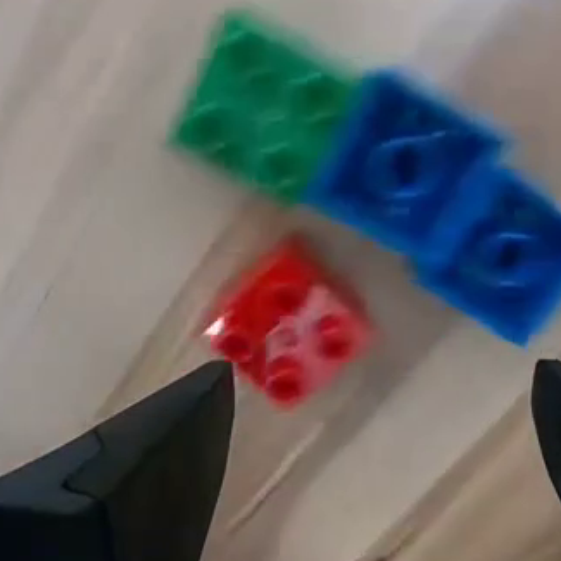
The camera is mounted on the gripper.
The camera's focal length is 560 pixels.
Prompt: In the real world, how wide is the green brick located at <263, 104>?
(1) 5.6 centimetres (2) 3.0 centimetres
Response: 2

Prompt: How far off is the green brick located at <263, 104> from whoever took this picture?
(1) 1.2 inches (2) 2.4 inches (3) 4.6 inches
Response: 3

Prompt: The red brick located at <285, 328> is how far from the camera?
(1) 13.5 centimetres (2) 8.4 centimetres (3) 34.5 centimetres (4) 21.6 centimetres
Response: 1

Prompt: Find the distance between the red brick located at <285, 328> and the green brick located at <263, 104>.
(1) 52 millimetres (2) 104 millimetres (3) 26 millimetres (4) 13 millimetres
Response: 1

